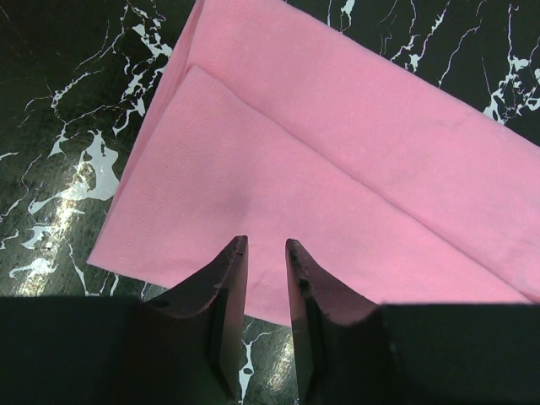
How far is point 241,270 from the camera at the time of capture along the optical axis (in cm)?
12.6

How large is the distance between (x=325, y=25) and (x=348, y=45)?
0.021 m

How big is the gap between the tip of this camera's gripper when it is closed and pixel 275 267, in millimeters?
77

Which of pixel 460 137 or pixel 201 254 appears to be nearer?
pixel 201 254

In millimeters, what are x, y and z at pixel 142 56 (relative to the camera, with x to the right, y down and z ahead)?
(-74, -85, 187)

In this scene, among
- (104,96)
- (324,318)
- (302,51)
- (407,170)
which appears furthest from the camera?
(407,170)

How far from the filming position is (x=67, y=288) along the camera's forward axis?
0.191 m

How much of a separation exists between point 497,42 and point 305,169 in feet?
0.659

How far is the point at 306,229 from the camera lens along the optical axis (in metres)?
0.226

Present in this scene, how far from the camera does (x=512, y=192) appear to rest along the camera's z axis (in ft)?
0.937

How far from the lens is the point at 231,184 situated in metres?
0.206

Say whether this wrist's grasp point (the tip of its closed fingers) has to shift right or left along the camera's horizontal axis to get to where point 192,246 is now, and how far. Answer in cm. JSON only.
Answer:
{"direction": "left", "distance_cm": 4.7}

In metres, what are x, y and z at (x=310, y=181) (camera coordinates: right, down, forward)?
(0.026, -0.016, 0.223)

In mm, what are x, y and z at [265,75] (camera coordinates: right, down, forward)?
(-4, -82, 206)

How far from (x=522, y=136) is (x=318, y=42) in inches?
8.28

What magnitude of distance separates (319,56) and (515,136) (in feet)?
0.634

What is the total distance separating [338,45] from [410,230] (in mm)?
145

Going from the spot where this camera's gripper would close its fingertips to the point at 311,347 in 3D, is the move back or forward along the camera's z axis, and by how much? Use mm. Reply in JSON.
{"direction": "back", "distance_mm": 74}

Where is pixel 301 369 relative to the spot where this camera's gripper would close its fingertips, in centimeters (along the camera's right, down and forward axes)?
(1.1, 3.0, -5.1)

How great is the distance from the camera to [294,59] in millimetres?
210

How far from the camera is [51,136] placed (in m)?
0.179

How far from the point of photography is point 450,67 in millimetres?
254

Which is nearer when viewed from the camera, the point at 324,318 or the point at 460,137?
the point at 324,318

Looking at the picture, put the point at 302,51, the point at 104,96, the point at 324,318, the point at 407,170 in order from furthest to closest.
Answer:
the point at 407,170, the point at 302,51, the point at 104,96, the point at 324,318

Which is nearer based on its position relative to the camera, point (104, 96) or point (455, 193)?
point (104, 96)

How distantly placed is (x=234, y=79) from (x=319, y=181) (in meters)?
0.086

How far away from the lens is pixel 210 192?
0.203 m
